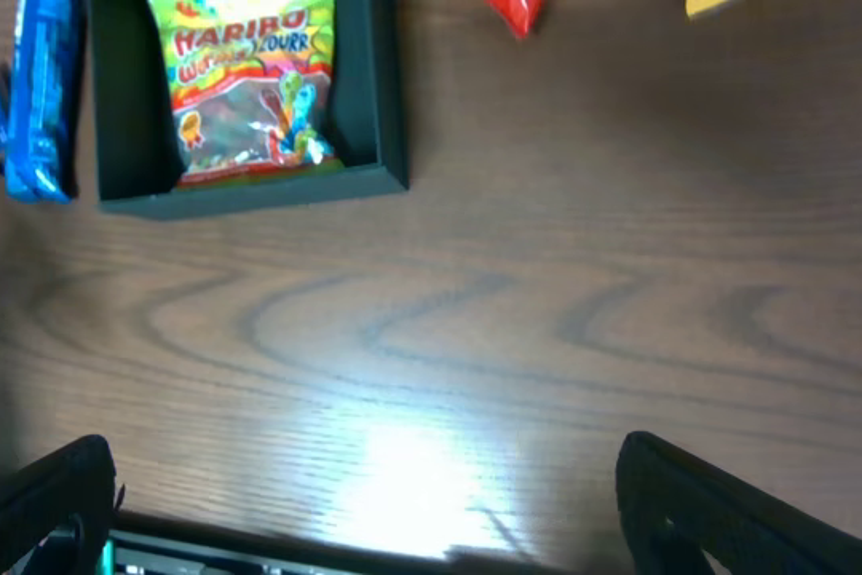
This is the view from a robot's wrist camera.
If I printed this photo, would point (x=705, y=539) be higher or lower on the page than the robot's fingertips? Lower.
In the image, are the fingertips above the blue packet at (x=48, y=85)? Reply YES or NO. NO.
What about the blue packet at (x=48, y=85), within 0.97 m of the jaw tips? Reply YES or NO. YES.
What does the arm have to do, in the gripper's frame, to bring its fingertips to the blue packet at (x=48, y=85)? 0.251 m to the left / 0.046 m up / 0.368 m forward.
